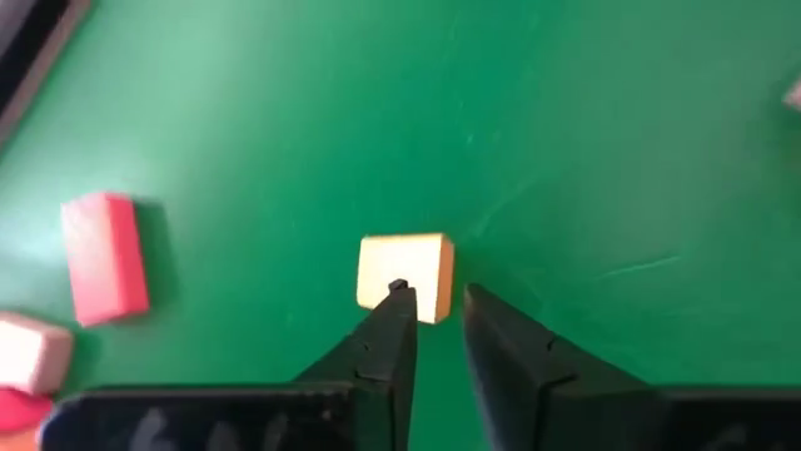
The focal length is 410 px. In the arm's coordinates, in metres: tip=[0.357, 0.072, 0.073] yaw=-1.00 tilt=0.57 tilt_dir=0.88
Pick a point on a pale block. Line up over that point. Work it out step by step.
Pale block: pixel (30, 353)
Spot straight below the gripper: (460, 303)
Offset right in the picture ~ -0.232 m
Offset up in the picture ~ -0.026 m
Picture right, in the arm's axes = (cos(yaw), sin(yaw)) = (cos(-1.00), sin(-1.00)) = (0.540, -0.841)
Picture up, in the arm's axes = (-sin(yaw), cos(yaw)) = (0.841, 0.540)
Move = offset right * picture right + offset up * picture up = -0.232 * (0.540, -0.841) + (-0.026) * (0.841, 0.540) = (-0.147, 0.181) m
New position = tip + move = (0.357, 0.072) + (-0.147, 0.181) = (0.210, 0.253) m
Distance to move = sqrt((-0.147)**2 + 0.181**2) = 0.233 m
Lined up before moving (within 0.02 m)? 0.233 >= 0.02, so no
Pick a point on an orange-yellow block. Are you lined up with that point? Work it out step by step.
Orange-yellow block: pixel (406, 274)
Spot straight below the gripper: (460, 303)
Offset right in the picture ~ -0.019 m
Offset up in the picture ~ 0.011 m
Picture right, in the arm's axes = (cos(yaw), sin(yaw)) = (cos(-1.00), sin(-1.00)) = (0.540, -0.841)
Picture up, in the arm's axes = (-sin(yaw), cos(yaw)) = (0.841, 0.540)
Move = offset right * picture right + offset up * picture up = -0.019 * (0.540, -0.841) + 0.011 * (0.841, 0.540) = (-0.001, 0.022) m
New position = tip + move = (0.357, 0.072) + (-0.001, 0.022) = (0.356, 0.094) m
Distance to move = sqrt((-0.001)**2 + 0.022**2) = 0.022 m
Lined up (within 0.02 m)? 0.022 >= 0.02, so no
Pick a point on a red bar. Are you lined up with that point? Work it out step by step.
Red bar: pixel (105, 256)
Spot straight below the gripper: (460, 303)
Offset right in the picture ~ -0.182 m
Offset up in the picture ~ 0.025 m
Picture right, in the arm's axes = (cos(yaw), sin(yaw)) = (cos(-1.00), sin(-1.00)) = (0.540, -0.841)
Picture up, in the arm's axes = (-sin(yaw), cos(yaw)) = (0.841, 0.540)
Move = offset right * picture right + offset up * picture up = -0.182 * (0.540, -0.841) + 0.025 * (0.841, 0.540) = (-0.077, 0.167) m
New position = tip + move = (0.357, 0.072) + (-0.077, 0.167) = (0.280, 0.239) m
Distance to move = sqrt((-0.077)**2 + 0.167**2) = 0.184 m
Lined up (within 0.02 m)? 0.184 >= 0.02, so no
